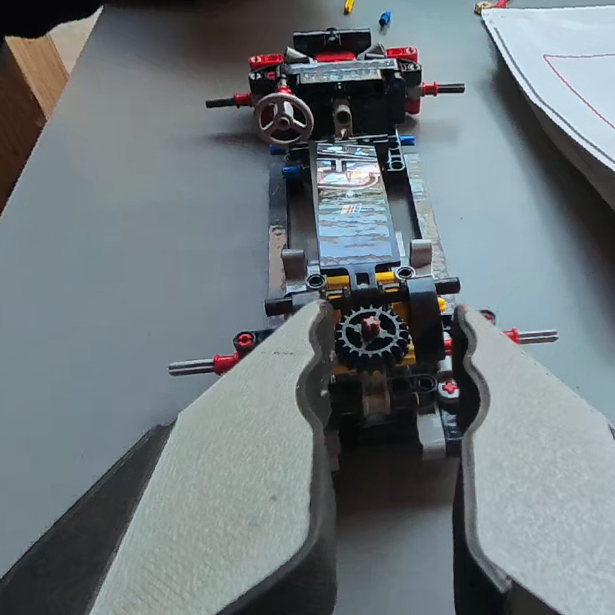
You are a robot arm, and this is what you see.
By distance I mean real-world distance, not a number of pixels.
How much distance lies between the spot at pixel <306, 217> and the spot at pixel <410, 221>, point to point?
1.8 in
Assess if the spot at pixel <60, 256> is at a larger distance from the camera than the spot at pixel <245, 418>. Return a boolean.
true
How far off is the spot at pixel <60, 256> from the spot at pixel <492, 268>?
7.3 in
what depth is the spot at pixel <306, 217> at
10.0 in
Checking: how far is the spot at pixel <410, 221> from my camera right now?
9.4 in
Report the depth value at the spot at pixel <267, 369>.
4.3 in
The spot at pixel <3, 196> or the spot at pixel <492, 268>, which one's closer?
the spot at pixel <492, 268>
